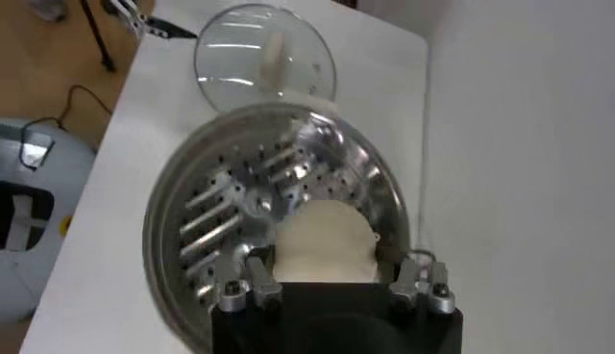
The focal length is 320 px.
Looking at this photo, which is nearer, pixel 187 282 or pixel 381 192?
pixel 187 282

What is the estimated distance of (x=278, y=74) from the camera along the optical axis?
63.0 cm

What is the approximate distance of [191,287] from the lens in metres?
0.366

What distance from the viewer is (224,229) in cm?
39.4

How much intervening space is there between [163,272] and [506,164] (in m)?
0.491

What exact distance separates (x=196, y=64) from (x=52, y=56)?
1129 millimetres

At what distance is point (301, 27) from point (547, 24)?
0.447 m

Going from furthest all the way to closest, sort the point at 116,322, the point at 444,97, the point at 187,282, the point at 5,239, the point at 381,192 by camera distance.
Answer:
the point at 5,239, the point at 444,97, the point at 116,322, the point at 381,192, the point at 187,282

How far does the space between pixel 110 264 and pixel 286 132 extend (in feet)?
1.107

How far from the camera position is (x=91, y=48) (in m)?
1.349

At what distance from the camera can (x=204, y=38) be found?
0.628m

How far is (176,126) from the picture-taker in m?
0.567

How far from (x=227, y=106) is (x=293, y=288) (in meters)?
0.503

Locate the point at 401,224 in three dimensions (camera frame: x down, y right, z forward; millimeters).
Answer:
(54, 111, 392)

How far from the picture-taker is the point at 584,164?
1.217 ft

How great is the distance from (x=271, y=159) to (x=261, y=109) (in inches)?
3.04

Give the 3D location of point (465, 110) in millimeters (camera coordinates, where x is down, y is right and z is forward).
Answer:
(-135, 295, 606)

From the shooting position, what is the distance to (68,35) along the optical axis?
1339 millimetres

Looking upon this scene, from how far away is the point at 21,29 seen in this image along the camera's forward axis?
129.3 cm

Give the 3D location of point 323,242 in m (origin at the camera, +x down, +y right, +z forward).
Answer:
(0.044, 0.009, 0.226)

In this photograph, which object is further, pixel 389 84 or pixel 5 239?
pixel 5 239

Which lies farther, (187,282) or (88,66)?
(88,66)

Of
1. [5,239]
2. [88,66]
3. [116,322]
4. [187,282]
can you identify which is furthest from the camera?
[88,66]
